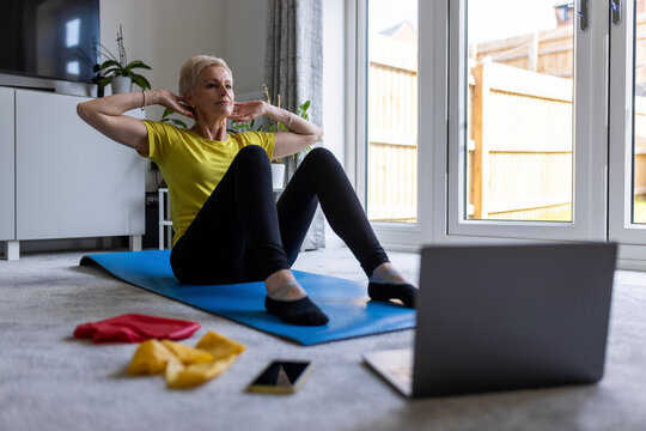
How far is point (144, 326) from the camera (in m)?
1.200
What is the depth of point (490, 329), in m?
0.838
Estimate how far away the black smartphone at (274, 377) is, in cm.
93.6
